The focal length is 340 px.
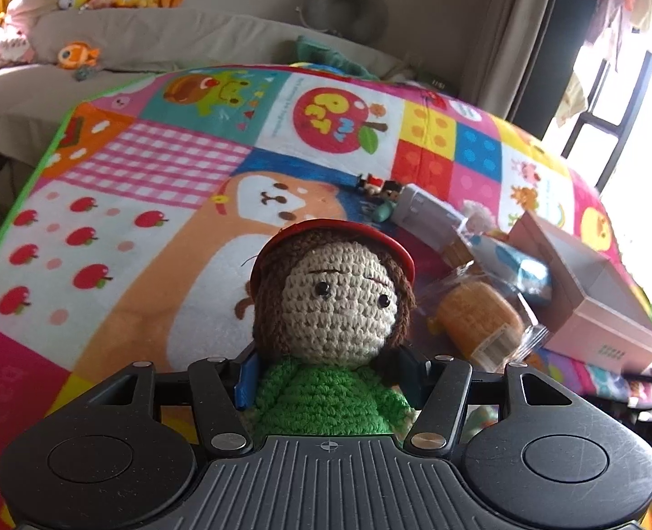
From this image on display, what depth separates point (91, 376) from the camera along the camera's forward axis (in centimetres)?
14.0

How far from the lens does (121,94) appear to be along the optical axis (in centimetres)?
43.4

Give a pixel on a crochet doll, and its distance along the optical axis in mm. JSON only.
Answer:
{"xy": [334, 306], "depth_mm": 117}

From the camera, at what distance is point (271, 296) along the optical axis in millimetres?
124

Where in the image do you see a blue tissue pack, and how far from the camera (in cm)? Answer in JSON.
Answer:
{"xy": [522, 275], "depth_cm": 26.6}

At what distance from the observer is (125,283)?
0.658ft

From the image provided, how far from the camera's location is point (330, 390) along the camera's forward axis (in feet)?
0.342

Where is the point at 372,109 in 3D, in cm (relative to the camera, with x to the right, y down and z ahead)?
(7.4, -24.8, 49.7)

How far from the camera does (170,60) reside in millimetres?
1004

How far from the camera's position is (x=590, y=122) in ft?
7.191

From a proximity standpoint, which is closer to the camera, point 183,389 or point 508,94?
point 183,389

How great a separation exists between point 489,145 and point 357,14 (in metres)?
0.892

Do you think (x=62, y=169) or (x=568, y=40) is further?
(x=568, y=40)

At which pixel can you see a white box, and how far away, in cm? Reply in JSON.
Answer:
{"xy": [427, 216], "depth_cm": 34.3}

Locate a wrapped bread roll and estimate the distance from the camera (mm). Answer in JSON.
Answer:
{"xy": [477, 320], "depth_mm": 227}

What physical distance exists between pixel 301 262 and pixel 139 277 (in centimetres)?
14.5

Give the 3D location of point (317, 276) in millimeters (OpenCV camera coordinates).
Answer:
(-3, 4, 122)

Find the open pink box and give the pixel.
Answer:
(599, 297)

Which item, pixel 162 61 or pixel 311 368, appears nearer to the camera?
pixel 311 368

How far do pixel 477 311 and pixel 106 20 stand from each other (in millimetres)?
1645

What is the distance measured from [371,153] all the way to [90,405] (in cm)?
48.0

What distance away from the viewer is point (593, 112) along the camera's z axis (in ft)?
7.069
